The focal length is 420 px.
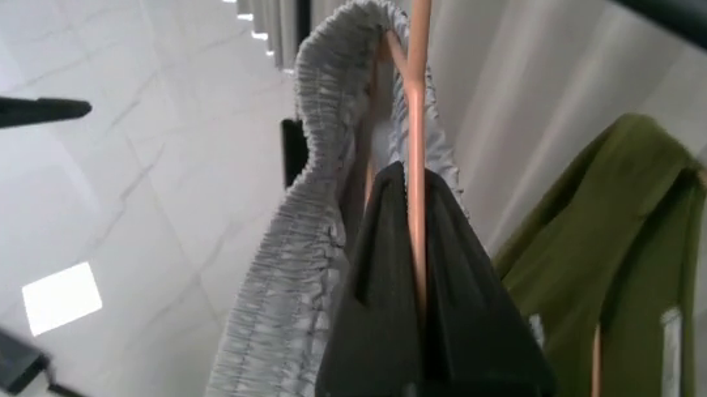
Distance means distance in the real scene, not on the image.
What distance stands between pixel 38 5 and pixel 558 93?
8.043ft

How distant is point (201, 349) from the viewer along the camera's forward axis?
1168mm

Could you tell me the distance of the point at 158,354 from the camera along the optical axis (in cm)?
114.5

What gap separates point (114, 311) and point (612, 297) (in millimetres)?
1266

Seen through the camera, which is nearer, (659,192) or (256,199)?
(659,192)

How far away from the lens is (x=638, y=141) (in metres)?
0.317

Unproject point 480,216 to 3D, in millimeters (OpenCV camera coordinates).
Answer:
(398, 53, 1314)

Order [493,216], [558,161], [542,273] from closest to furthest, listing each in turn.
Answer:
[542,273] < [558,161] < [493,216]

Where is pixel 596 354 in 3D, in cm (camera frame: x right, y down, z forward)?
(17.5, 11.2, 29.7)

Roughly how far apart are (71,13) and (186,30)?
0.560 m

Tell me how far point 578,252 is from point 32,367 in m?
1.255

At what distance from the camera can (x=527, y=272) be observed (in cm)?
44.2

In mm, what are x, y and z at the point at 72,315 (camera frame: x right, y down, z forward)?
(-763, 318, 1183)

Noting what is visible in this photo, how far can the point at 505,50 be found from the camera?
39.75 inches

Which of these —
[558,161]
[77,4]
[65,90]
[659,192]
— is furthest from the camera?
[77,4]

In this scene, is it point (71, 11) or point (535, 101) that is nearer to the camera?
point (535, 101)

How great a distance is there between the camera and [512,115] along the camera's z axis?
1.061 metres

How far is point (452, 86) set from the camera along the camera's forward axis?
1.197 m

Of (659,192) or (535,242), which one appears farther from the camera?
(535,242)

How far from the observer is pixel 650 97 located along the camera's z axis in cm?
75.7

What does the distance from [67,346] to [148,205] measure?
0.482m

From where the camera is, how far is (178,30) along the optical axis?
2.115 m

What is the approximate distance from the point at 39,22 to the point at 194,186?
4.313 feet
